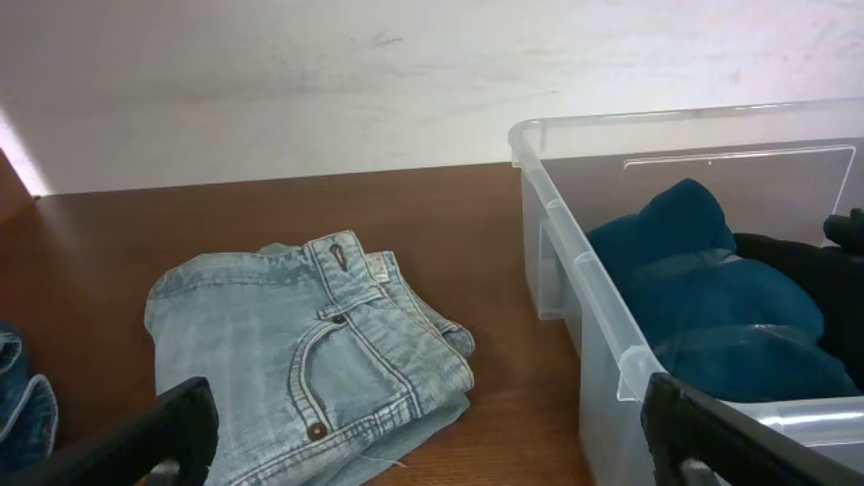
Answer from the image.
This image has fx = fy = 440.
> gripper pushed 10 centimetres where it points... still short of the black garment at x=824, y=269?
yes
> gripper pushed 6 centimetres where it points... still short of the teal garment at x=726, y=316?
yes
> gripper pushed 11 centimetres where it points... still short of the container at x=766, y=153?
yes
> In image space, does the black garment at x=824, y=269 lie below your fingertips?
No.
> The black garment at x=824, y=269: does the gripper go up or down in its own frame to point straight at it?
For pointing at the black garment at x=824, y=269, the required vertical shift in the tool frame is down.
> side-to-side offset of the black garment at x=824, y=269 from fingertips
With respect to the gripper tips, the lateral displacement of the black garment at x=824, y=269 is 261 millimetres to the right.
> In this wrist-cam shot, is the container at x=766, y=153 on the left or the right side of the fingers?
To reach the container at x=766, y=153, the hand has to go right.
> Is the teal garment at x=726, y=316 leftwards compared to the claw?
no
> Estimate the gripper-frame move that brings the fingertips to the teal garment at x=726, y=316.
The TCP reaches the teal garment at x=726, y=316 after a tool-frame translation of 170 millimetres to the right, 75 millimetres down and 136 millimetres forward.
